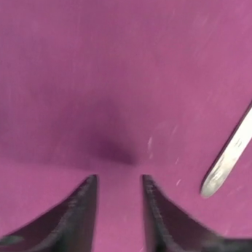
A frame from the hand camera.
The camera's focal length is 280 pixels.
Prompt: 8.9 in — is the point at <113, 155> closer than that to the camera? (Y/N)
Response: Y

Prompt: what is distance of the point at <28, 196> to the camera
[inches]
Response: 6.7 in

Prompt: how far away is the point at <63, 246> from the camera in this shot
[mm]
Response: 70 mm

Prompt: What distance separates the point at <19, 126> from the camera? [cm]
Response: 14.8 cm

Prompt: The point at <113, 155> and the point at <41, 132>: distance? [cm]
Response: 4.0 cm

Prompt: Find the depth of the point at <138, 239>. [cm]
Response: 19.3 cm

